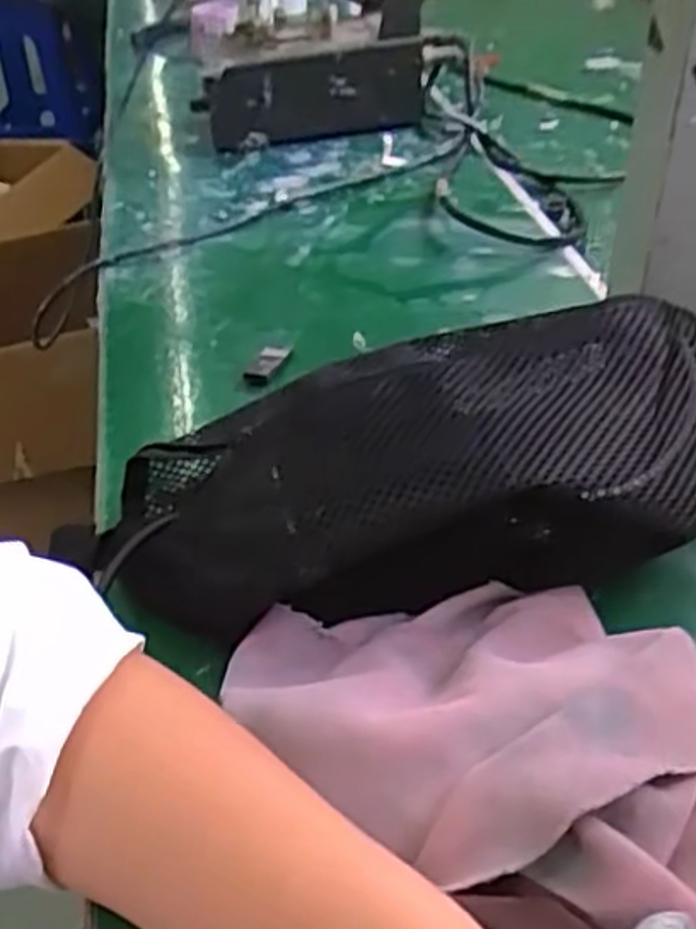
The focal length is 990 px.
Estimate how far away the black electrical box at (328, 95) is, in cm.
82.6
